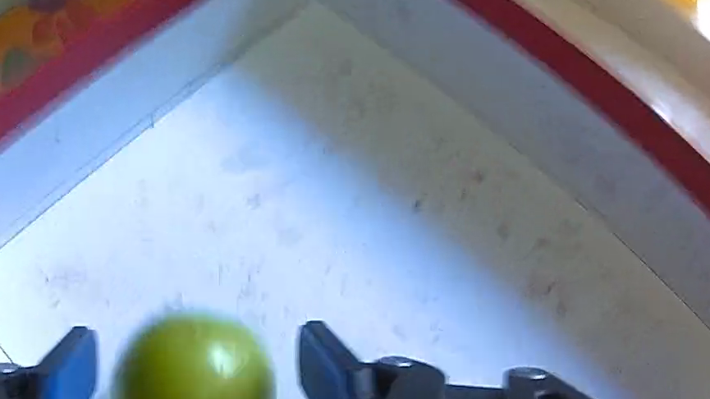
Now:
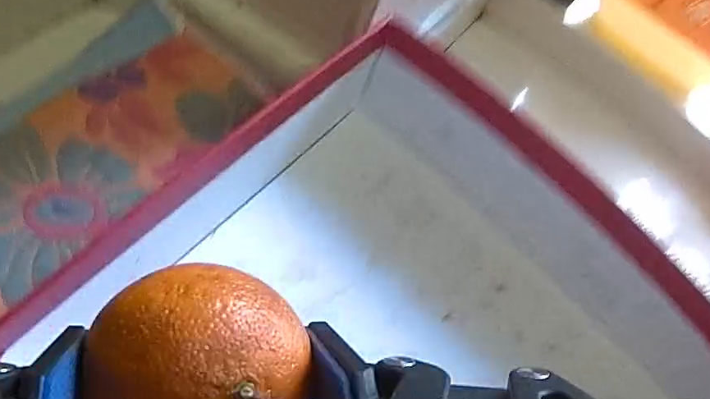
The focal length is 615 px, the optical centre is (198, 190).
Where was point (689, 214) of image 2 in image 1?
[705, 128]
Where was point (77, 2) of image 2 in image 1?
out of view
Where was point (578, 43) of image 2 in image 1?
out of view
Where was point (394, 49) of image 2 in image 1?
out of view
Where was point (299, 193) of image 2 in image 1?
[246, 83]
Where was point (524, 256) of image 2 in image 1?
[506, 146]
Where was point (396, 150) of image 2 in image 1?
[355, 39]
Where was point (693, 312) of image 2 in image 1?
[704, 192]
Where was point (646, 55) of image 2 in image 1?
out of view
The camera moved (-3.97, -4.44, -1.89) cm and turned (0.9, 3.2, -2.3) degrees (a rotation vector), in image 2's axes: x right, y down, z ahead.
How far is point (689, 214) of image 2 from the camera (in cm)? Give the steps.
Match in image 1: (705, 128)
Lens distortion: too large to triangulate
Depth by eye ≈ 38.0 cm
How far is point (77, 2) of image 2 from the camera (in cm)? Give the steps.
Match in image 1: out of view, so can't triangulate
Depth by eye ≈ 39.6 cm
